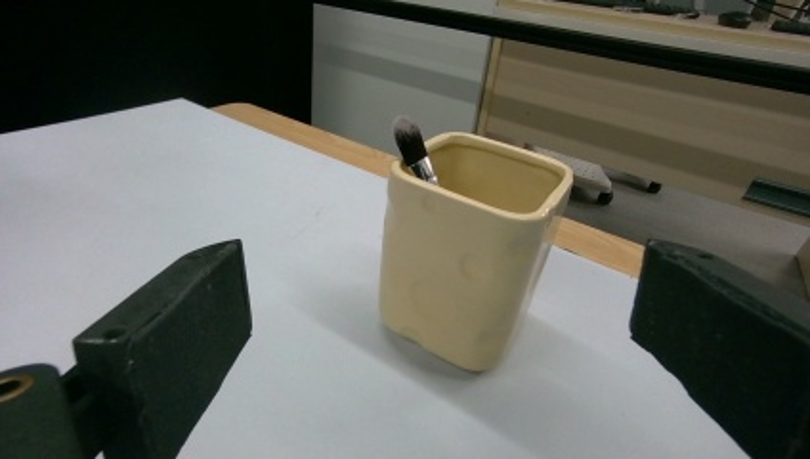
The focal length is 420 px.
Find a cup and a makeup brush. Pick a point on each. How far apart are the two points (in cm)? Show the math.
Cup: pixel (470, 224), depth ≈ 18.5 cm
Makeup brush: pixel (405, 129), depth ≈ 21.1 cm
Difference across the image ≈ 5.7 cm
Depth difference = 21.1 − 18.5 = 2.6 cm
Total distance = √(difference across the image² + depth difference²) = √(5.7² + 2.6²) = 6.3 cm
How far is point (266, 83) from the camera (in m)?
1.397
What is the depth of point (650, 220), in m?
1.713
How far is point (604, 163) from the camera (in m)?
1.311
